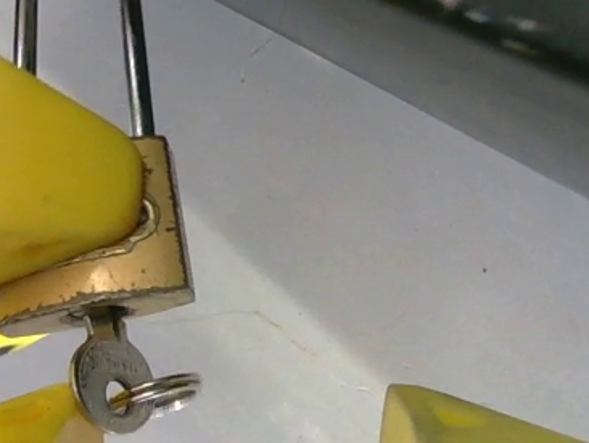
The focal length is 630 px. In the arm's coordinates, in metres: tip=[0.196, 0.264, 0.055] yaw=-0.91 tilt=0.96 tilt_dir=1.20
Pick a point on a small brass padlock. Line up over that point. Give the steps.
Small brass padlock: pixel (131, 277)
Where the gripper would land: (380, 409)
Error right in the picture ≈ -0.004 m
Error up in the picture ≈ 0.019 m
Picture right, in the arm's axes = (cos(yaw), sin(yaw)) = (cos(-0.91), sin(-0.91)) = (0.614, -0.790)
Picture up, in the arm's axes = (-sin(yaw), cos(yaw)) = (0.790, 0.614)
Move = error right × picture right + error up × picture up = -0.004 × (0.614, -0.790) + 0.019 × (0.790, 0.614) = (0.013, 0.015) m
New position = tip + move = (0.196, 0.264) + (0.013, 0.015) = (0.209, 0.279) m
Length of the move = √(0.013² + 0.015²) = 0.01985 m
Lined up before moving (within 0.02 m)? 0.01985 < 0.02, so yes
